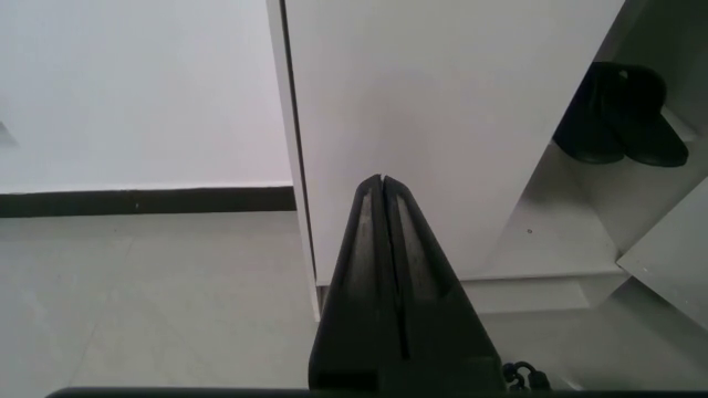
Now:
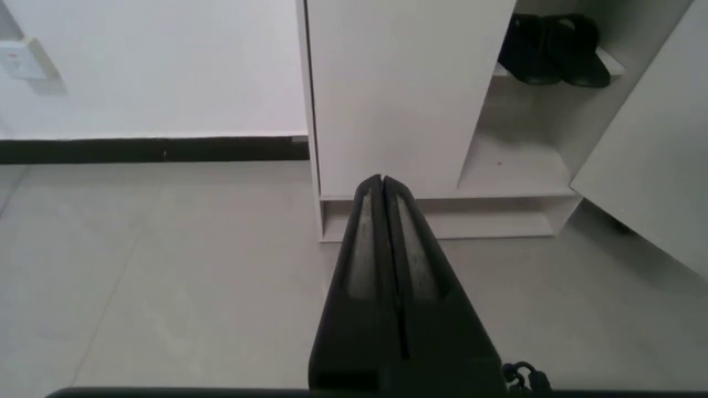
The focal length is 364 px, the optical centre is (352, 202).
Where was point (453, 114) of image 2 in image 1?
[482, 201]
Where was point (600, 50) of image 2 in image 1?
[665, 110]
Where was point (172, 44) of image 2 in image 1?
[135, 91]
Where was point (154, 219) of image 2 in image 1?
[120, 290]
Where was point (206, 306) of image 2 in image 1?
out of view
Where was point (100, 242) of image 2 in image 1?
[54, 321]
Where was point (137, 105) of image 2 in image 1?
[100, 156]
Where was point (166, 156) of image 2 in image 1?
[138, 208]
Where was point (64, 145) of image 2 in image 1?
[19, 197]
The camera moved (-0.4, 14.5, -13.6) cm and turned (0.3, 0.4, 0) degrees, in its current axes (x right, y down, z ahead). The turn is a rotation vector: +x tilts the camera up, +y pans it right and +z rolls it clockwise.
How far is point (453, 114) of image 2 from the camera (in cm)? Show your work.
In image 1: (482, 201)
Lens distortion: small
With the camera's turn undone = (482, 201) rotated by (-0.3, -0.4, 0) degrees = (479, 203)
Shift in y = 203 - 114 = 89 px
Pixels from centre = 203 - 202 = 1 px
Depth = (focal length · move down - pixels from centre · move ahead) / shift = (364 · 14.5 - 1 · (-13.6)) / 89 = (5278 - (-13.6)) / 89 = 5291.6 / 89 = 59.5 cm
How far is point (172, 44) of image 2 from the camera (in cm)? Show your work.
In image 1: (135, 91)
Lens distortion: small
With the camera's turn undone = (135, 91) rotated by (-0.3, -0.4, 0) degrees = (132, 93)
Shift in y = 93 - 44 = 49 px
Pixels from centre = 93 - 202 = -109 px
Depth = (focal length · move down - pixels from centre · move ahead) / shift = (364 · 14.5 - (-109) · (-13.6)) / 49 = (5278 - 1482.4) / 49 = 3795.6 / 49 = 77.5 cm
